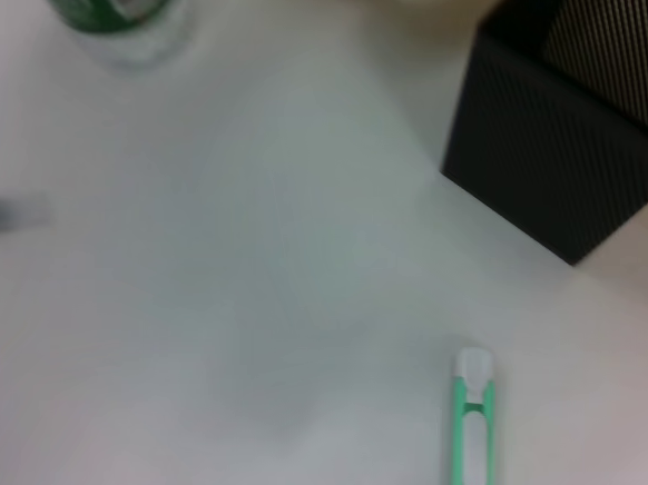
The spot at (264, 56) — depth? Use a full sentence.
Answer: The spot at (264, 56) is at a depth of 323 mm.
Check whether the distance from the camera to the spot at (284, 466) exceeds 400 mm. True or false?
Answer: false
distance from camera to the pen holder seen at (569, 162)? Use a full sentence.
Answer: The estimated depth of the pen holder seen at (569, 162) from the camera is 215 mm.
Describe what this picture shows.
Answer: A pale tabletop holds a black open-topped container with a fine mesh-like texture, a slim green and white item, and part of a clear and green object at the top left.
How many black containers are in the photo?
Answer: There is one black container.
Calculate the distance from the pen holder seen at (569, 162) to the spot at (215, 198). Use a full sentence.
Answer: As the crow flies, the pen holder seen at (569, 162) to the spot at (215, 198) is 154 mm.
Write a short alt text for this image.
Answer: A light-coloured table seen from above with a few items around its edges.
